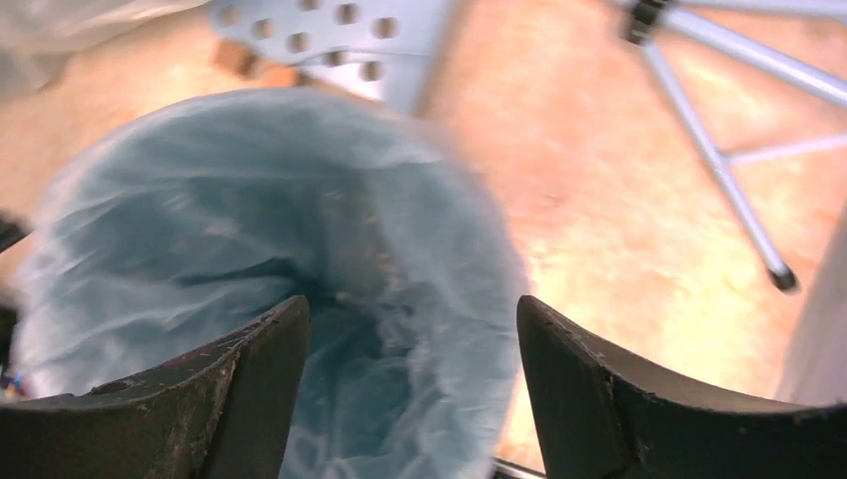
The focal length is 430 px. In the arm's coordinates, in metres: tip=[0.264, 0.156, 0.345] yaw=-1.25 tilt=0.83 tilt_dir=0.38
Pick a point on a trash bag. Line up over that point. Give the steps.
Trash bag: at (263, 195)
Going straight down, the gripper lands at: (425, 272)
Error right in the picture ~ -0.124 m
Error up in the picture ~ 0.049 m
Picture right, in the arm's axes = (cos(yaw), sin(yaw)) = (cos(-1.25), sin(-1.25)) = (0.315, -0.949)
Picture up, in the arm's axes = (-sin(yaw), cos(yaw)) = (0.949, 0.315)
Move = error right * picture right + error up * picture up = -0.124 * (0.315, -0.949) + 0.049 * (0.949, 0.315) = (0.007, 0.133) m
New position = tip + move = (0.264, 0.156) + (0.007, 0.133) = (0.271, 0.289) m
Length of the move = sqrt(0.007**2 + 0.133**2) = 0.133 m
Already lined up (within 0.02 m)? 0.133 >= 0.02, so no
